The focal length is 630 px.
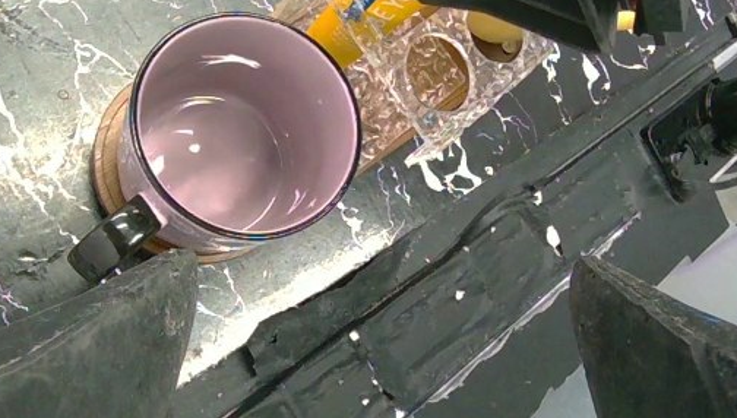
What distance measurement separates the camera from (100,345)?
0.10m

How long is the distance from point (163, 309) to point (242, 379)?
8.87 inches

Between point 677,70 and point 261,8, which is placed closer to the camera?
point 261,8

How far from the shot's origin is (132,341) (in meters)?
0.12

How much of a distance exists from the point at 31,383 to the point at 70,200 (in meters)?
0.25

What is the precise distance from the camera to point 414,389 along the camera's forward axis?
0.38 meters

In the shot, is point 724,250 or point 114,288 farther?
point 724,250

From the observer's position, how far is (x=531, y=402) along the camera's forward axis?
418 mm

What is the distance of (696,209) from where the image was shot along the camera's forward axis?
0.52 m

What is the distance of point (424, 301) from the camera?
397 mm

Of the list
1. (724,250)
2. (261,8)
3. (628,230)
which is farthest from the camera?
(724,250)

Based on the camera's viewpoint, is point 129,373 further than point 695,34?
No

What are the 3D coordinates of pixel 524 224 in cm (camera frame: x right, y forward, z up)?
(10.9, 44.0, -1.1)

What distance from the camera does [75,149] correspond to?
0.32 m

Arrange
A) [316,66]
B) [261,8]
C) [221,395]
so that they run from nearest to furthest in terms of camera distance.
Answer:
[316,66]
[221,395]
[261,8]

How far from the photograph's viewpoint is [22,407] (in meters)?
0.08

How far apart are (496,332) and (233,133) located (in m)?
0.22

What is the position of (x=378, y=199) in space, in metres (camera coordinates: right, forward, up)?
(0.006, 0.389, 0.006)

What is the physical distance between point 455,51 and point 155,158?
0.15 meters

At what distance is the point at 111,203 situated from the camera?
29.3 cm

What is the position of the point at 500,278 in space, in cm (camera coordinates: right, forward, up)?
(8.9, 42.4, -4.7)

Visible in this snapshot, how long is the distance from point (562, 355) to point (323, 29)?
281 millimetres

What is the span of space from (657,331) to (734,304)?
0.51 metres
